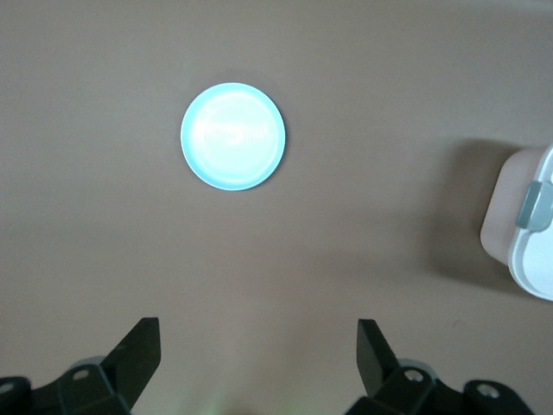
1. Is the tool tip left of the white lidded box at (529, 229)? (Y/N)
Y.
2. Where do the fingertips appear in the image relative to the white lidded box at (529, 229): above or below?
Below.
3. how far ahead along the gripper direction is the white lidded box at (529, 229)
Roughly 28 cm.
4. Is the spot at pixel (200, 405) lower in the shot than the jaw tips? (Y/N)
Y.
